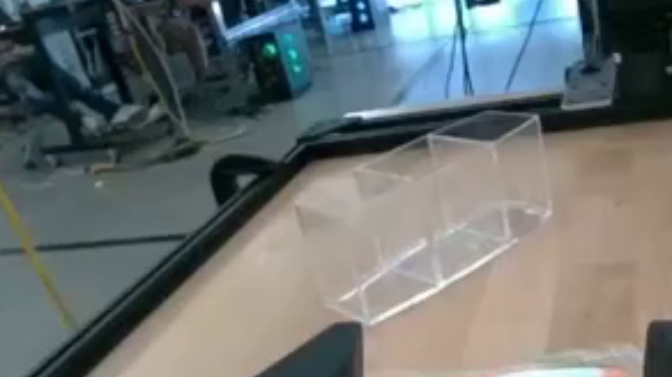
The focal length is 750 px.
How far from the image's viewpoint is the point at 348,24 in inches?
205.47

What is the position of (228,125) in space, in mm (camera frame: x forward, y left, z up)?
(4843, 653, 394)

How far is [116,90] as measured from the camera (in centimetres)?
501.4

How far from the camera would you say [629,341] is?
37.7cm

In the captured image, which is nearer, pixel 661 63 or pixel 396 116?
pixel 661 63

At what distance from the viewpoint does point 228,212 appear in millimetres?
688

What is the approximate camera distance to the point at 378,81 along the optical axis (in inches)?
177.46

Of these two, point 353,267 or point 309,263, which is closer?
point 353,267

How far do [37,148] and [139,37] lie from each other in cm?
100.6

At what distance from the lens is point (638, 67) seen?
68.8 centimetres

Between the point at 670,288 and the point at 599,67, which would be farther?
the point at 599,67

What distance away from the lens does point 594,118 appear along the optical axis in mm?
706

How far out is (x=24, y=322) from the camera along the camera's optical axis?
2.828 meters

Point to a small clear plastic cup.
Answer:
[438,210]

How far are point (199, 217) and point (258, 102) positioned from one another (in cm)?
176.9

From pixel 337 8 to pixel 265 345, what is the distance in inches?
193.00

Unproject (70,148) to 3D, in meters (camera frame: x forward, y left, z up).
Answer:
(4.861, 1.620, 0.243)

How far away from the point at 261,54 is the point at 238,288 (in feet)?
14.850
